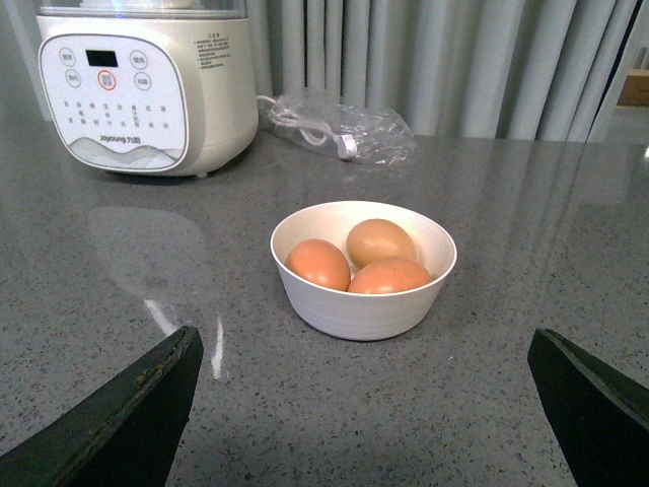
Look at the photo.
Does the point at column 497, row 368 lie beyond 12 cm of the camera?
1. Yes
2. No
1
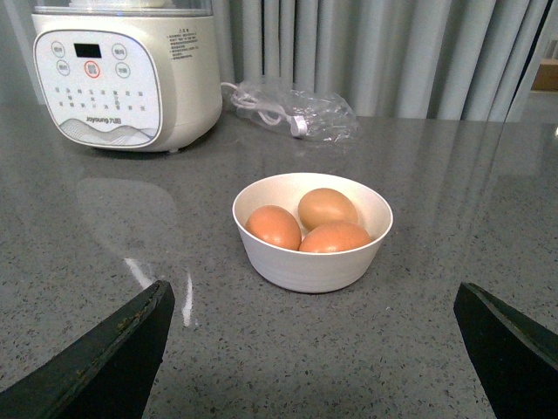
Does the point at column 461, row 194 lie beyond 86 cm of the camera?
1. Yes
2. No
2
